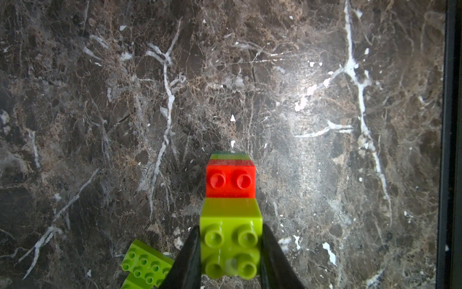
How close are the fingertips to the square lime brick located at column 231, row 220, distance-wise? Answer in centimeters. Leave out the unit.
2.2
